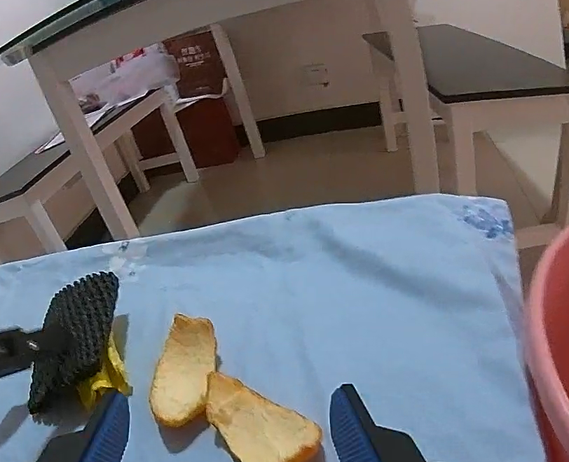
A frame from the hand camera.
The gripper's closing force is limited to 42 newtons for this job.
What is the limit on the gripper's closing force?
42 newtons
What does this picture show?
It shows a close view of a robot gripper over a draped surface, with pale golden-brown pieces lying in front of it and furniture behind.
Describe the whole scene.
Light golden-brown pieces with darker edges rest on a light blue fabric, near a dark textured object and something yellow at the left. Part of a pink rounded object shows at the right edge. Behind them are a table and benches with pale legs and dark tops on a tiled floor.
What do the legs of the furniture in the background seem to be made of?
Painted wood
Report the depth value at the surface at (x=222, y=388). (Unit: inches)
8.0in
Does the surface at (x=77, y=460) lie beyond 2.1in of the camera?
yes
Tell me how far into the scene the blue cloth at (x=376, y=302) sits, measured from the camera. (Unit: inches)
10.1in
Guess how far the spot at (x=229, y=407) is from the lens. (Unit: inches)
7.9in
